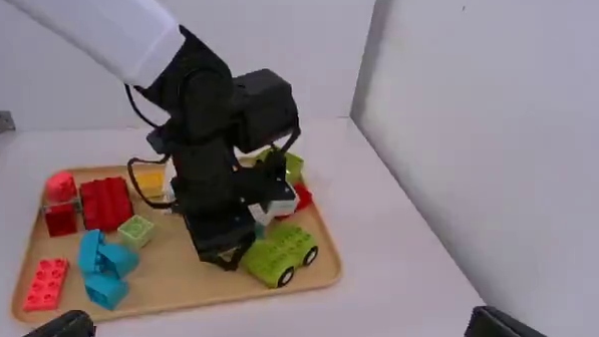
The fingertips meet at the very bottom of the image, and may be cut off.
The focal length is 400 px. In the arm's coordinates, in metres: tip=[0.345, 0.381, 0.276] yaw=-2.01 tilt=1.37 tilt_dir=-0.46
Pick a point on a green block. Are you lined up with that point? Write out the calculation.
Green block: pixel (135, 231)
Going straight down, the gripper lands: below the picture
Error right in the picture ≈ -0.153 m
Error up in the picture ≈ 0.305 m
Picture right, in the arm's axes = (cos(yaw), sin(yaw)) = (cos(-2.01), sin(-2.01)) = (-0.425, -0.905)
Picture up, in the arm's axes = (-sin(yaw), cos(yaw)) = (0.905, -0.425)
Move = error right × picture right + error up × picture up = -0.153 × (-0.425, -0.905) + 0.305 × (0.905, -0.425) = (0.341, 0.009) m
Goal = tip + move = (0.345, 0.381) + (0.341, 0.009) = (0.686, 0.390) m
Length of the move = √(0.341² + 0.009²) = 0.341 m
Lined up (within 0.02 m)? 0.341 ≥ 0.02, so no
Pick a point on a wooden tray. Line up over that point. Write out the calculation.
Wooden tray: pixel (170, 281)
Going straight down, the gripper lands: below the picture
Error right in the picture ≈ -0.100 m
Error up in the picture ≈ 0.250 m
Picture right, in the arm's axes = (cos(yaw), sin(yaw)) = (cos(-2.01), sin(-2.01)) = (-0.425, -0.905)
Picture up, in the arm's axes = (-sin(yaw), cos(yaw)) = (0.905, -0.425)
Move = error right × picture right + error up × picture up = -0.100 × (-0.425, -0.905) + 0.250 × (0.905, -0.425) = (0.269, -0.016) m
Goal = tip + move = (0.345, 0.381) + (0.269, -0.016) = (0.614, 0.365) m
Length of the move = √(0.269² + (-0.016)²) = 0.269 m
Lined up to begin with (within 0.02 m)? 0.269 ≥ 0.02, so no
